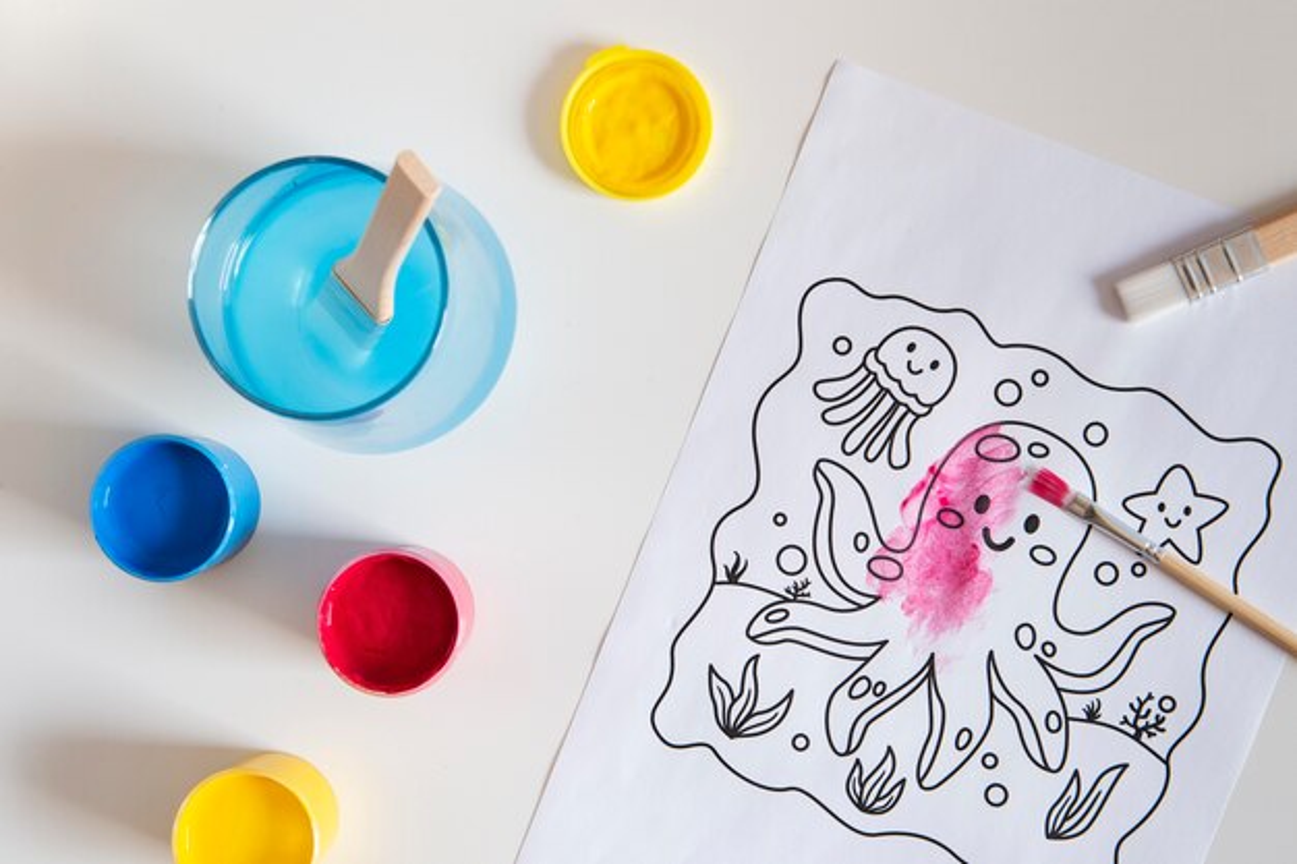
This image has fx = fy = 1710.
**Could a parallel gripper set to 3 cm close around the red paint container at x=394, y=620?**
no

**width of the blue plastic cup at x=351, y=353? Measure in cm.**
Somewhere near 7.9 cm.

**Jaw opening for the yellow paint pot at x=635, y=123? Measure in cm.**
Around 4.8 cm across.

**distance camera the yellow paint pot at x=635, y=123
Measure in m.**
Maybe 0.534 m.

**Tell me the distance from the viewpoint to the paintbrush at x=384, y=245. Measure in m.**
It's 0.475 m away.

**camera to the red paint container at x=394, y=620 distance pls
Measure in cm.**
52.4 cm.

